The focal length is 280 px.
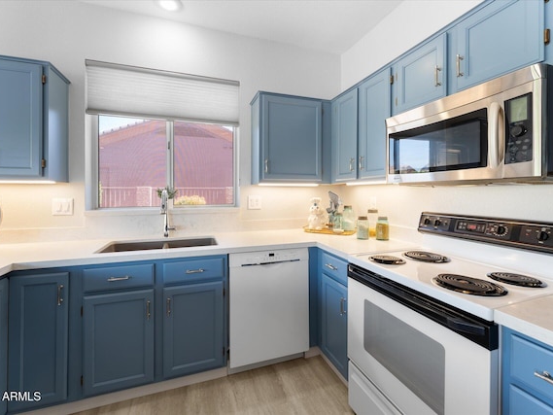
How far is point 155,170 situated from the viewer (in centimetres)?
245

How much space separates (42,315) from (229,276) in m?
1.04

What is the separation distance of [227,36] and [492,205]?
8.06ft

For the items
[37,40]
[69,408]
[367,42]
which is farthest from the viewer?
[367,42]

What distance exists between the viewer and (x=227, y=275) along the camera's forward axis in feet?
6.27

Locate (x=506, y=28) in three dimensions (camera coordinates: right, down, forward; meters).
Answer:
(0.98, -0.76, 1.14)

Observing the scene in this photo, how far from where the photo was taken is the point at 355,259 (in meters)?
1.58

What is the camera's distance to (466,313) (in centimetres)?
96

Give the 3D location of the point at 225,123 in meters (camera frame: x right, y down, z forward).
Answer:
(-0.46, -0.77, 2.54)

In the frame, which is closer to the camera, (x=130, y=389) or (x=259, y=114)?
(x=130, y=389)

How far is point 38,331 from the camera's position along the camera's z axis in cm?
155

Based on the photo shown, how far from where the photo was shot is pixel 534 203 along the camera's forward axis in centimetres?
131

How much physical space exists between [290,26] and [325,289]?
222 centimetres

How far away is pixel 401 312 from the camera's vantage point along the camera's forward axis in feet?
4.04

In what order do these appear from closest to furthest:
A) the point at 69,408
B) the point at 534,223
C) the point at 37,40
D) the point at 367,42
1. the point at 534,223
2. the point at 69,408
3. the point at 37,40
4. the point at 367,42

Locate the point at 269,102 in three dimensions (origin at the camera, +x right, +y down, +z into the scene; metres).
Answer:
(-0.06, -0.87, 2.29)

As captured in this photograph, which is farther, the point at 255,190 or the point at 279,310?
the point at 255,190

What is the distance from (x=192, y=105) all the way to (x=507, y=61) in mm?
2181

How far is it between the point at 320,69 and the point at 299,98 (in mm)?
673

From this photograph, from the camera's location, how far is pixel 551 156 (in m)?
1.00

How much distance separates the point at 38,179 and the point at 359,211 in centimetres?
251

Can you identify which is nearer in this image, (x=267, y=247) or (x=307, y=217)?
(x=267, y=247)

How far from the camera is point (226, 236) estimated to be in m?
2.33
